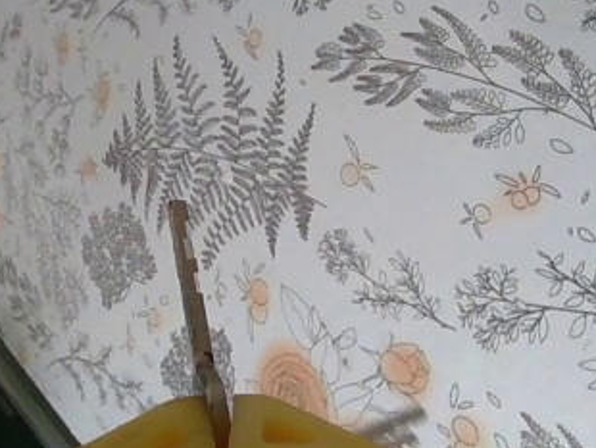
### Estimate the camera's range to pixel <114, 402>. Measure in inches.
15.3 inches

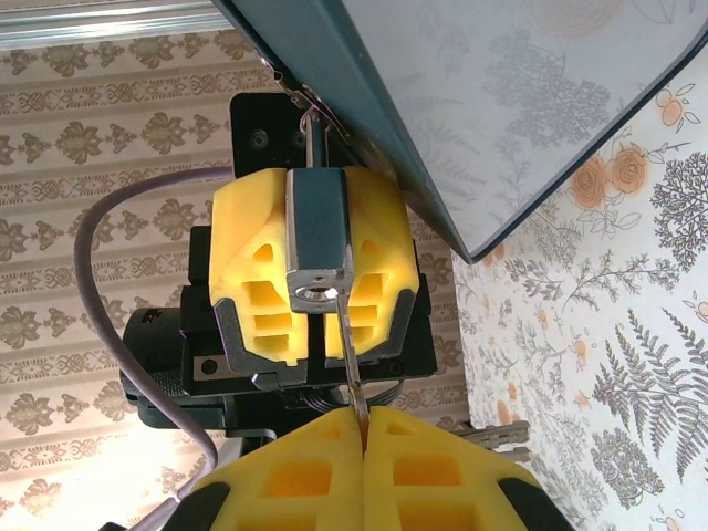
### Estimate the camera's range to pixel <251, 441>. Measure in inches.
10.0 inches

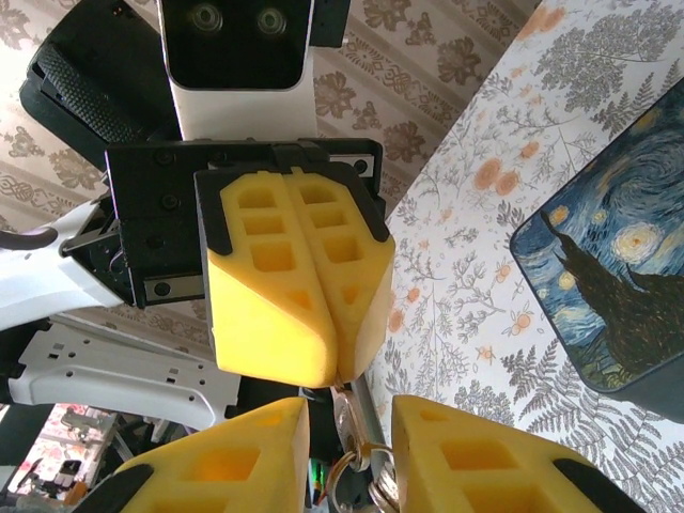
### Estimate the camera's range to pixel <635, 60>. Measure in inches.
14.1 inches

